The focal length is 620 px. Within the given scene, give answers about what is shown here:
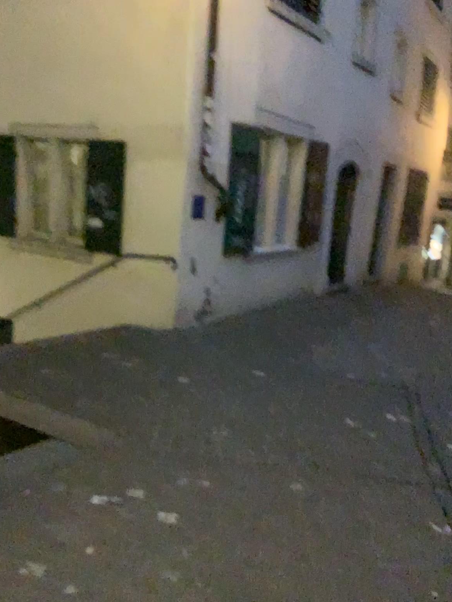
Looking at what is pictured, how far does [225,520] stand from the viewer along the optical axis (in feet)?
10.1

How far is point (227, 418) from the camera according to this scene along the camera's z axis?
4.68 m

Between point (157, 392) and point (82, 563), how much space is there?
94.7 inches

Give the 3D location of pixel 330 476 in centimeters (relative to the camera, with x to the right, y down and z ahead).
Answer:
(65, 109, 388)

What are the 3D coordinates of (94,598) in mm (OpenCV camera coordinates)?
(-490, 1107, 2296)

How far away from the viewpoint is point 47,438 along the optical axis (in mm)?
4046

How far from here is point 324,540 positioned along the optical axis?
9.90 ft

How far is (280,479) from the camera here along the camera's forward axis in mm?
3723

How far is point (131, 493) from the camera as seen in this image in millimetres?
3277

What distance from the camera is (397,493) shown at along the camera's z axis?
3742 millimetres

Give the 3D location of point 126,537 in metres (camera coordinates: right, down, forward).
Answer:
(-0.45, 1.08, 2.81)

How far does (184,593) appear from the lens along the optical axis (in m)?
2.41

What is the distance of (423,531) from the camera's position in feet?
10.7
